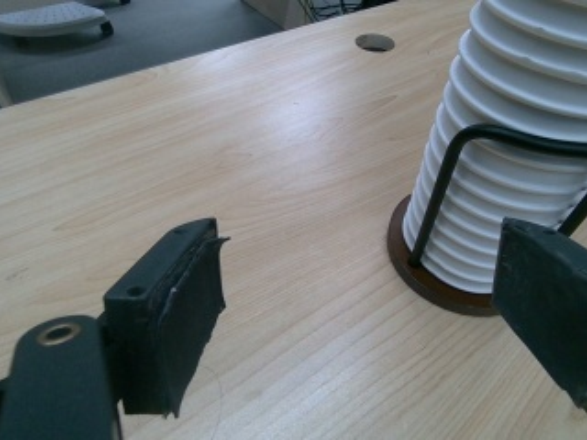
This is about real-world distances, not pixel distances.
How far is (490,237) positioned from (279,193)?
6.42 inches

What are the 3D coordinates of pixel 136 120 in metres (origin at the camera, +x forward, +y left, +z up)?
(0.379, 0.146, 0.093)

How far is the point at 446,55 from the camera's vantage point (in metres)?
0.469

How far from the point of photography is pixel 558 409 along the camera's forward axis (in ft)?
0.674

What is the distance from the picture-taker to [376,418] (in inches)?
8.08

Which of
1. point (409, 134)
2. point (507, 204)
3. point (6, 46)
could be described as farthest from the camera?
point (6, 46)

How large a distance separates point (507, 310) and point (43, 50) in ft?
6.534

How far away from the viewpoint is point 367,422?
20.5 cm

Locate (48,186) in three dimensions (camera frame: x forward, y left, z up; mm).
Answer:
(321, 191, 27)

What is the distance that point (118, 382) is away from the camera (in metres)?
0.071

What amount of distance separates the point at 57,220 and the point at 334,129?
23.8cm

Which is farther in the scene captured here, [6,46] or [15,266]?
[6,46]

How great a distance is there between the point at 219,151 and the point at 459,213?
0.216 meters

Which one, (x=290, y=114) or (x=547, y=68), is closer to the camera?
(x=547, y=68)

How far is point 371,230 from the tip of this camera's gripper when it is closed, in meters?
0.183

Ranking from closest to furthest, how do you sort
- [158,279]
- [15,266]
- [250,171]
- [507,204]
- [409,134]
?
[158,279], [507,204], [15,266], [250,171], [409,134]

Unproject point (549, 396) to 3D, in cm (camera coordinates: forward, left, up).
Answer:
(21.0, -14.1, -9.8)

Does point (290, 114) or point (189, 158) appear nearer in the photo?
point (189, 158)

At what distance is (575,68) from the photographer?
0.449 ft

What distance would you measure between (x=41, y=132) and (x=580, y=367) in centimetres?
41.9

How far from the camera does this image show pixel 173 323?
7.3 centimetres

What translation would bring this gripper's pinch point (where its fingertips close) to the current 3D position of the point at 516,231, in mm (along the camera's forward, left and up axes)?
(-25, -35, 5)

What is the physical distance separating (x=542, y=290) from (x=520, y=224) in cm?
1.7

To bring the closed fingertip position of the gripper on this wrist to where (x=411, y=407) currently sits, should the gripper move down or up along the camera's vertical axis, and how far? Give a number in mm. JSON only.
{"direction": "down", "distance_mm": 93}

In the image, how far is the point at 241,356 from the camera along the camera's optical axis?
230 mm

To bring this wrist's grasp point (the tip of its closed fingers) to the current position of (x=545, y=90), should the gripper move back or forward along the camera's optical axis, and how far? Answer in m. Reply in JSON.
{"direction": "forward", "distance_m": 0.035}

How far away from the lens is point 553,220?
0.191 meters
